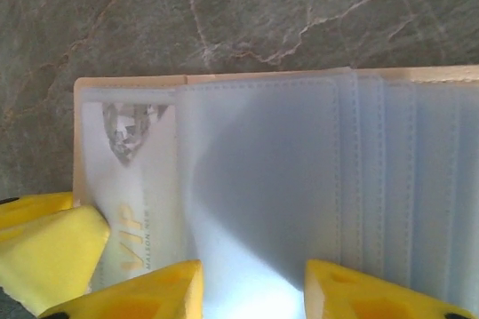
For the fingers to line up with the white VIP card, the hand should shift 44 millimetres to the left.
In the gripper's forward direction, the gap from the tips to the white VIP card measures 40 millimetres.
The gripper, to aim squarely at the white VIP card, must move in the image up.
